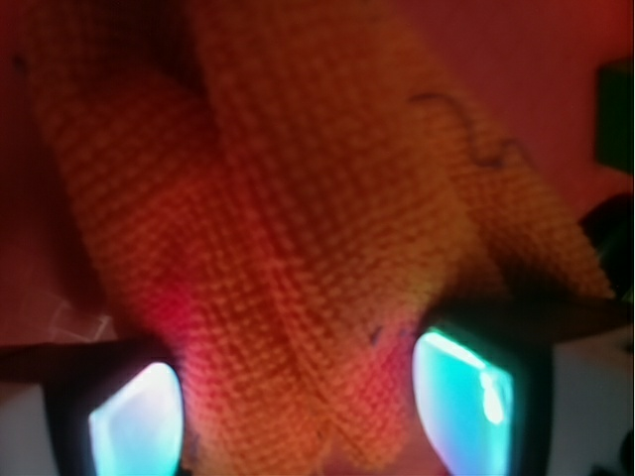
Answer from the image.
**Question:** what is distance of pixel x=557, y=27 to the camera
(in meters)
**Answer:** Around 0.072 meters.

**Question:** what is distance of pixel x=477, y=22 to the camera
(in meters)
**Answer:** Around 0.067 meters.

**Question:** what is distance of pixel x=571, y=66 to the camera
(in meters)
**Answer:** Around 0.078 meters.

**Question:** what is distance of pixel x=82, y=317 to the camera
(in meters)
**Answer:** Around 0.072 meters.

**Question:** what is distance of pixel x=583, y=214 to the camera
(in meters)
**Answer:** Around 0.107 meters.

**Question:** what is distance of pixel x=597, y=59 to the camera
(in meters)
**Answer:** Around 0.079 meters.

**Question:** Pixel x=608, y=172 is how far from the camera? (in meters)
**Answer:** Around 0.101 meters.

